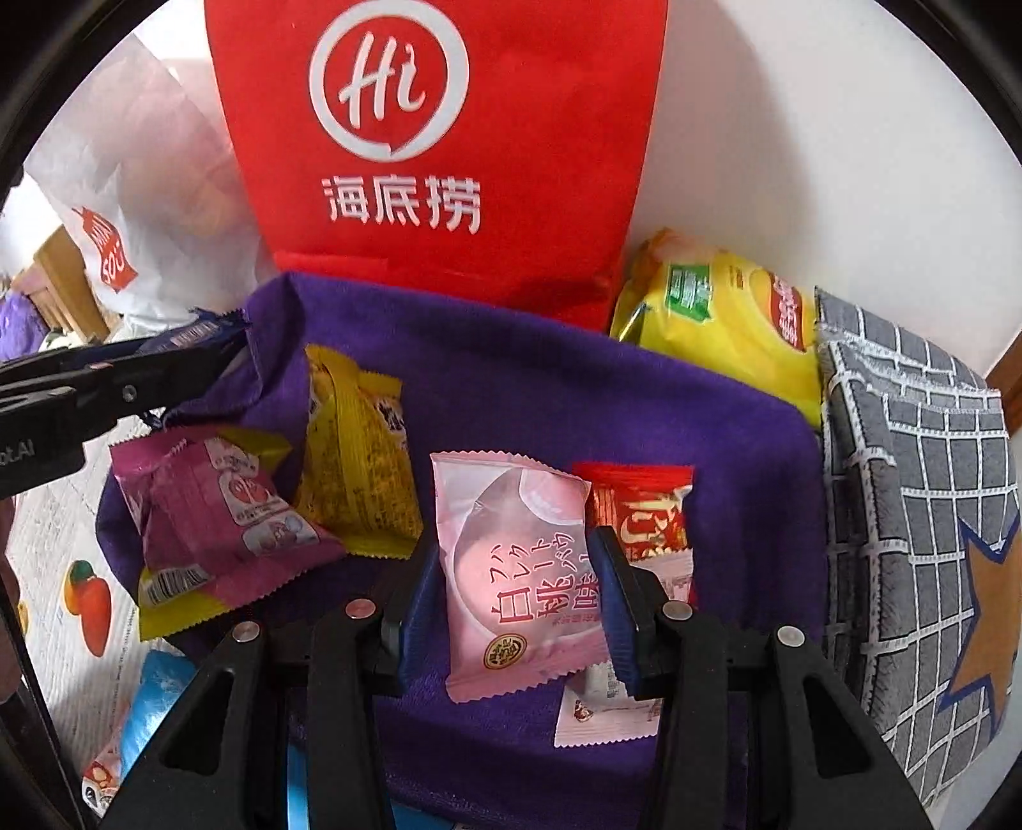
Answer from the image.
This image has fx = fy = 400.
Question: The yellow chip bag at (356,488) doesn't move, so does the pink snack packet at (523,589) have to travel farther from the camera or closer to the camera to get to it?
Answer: farther

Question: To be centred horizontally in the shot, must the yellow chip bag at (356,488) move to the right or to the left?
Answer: right

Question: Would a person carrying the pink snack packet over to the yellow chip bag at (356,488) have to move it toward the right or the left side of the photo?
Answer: left

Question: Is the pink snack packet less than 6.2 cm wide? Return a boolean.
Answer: true

